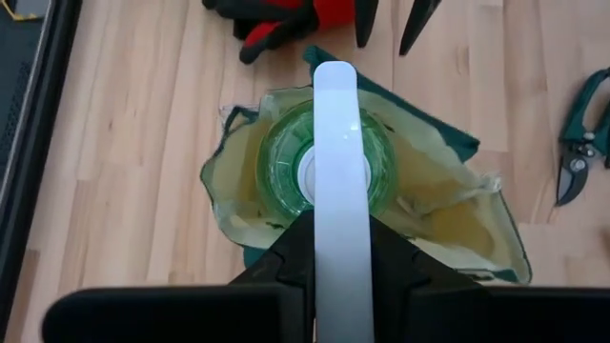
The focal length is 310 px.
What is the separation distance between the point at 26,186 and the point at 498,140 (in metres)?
0.516

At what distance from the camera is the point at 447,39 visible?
37.2 cm

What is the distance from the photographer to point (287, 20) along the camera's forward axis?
1.061 feet

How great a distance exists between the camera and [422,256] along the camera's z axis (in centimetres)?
7.1

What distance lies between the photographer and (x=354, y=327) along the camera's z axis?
75 mm

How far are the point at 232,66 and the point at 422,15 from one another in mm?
223

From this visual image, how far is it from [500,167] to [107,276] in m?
0.441

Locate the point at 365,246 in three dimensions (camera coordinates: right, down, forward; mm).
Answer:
(15, 19, 80)

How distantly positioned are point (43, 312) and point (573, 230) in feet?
1.844

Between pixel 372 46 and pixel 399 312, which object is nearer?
pixel 399 312

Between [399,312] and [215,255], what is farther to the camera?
[215,255]

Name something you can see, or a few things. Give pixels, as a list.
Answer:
- green spray bottle (287,162)

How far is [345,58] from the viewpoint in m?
0.366

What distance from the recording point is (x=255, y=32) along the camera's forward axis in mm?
329

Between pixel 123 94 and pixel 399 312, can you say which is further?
pixel 123 94

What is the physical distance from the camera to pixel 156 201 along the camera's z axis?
13.11 inches

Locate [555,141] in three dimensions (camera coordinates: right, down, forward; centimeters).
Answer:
(28.3, -3.8, 34.9)

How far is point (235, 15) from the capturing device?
1.069ft
